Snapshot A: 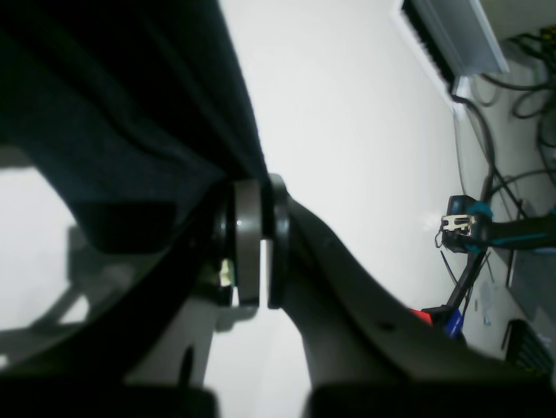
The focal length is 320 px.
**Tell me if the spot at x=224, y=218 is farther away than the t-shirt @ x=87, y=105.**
no

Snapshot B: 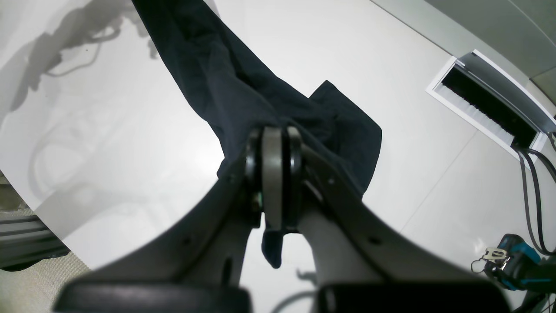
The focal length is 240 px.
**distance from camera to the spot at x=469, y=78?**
about 45.2 centimetres

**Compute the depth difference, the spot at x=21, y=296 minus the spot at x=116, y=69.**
about 63.2 centimetres

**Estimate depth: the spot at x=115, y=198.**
about 43.6 centimetres

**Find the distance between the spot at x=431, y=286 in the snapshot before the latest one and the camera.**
about 43.2 centimetres

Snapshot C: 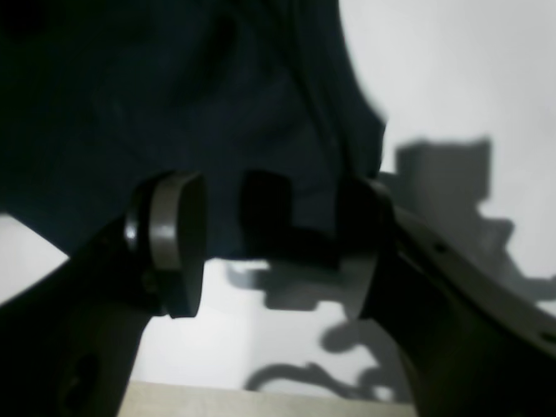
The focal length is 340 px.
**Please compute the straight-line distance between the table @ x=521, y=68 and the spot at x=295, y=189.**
about 12.4 centimetres

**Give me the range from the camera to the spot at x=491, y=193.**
about 18.7 centimetres

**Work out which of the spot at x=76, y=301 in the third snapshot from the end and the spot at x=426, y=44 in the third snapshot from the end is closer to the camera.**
the spot at x=76, y=301 in the third snapshot from the end

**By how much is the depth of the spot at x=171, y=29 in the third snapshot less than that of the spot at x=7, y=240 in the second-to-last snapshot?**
21.1 centimetres

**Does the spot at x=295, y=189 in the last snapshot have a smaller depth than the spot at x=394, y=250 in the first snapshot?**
yes

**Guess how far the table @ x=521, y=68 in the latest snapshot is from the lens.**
about 16.8 centimetres

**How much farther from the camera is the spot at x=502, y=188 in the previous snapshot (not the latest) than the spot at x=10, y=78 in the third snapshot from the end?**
31.6 centimetres

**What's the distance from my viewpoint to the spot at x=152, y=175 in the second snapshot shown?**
about 43.8 centimetres

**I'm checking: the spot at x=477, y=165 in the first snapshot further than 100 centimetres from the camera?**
no

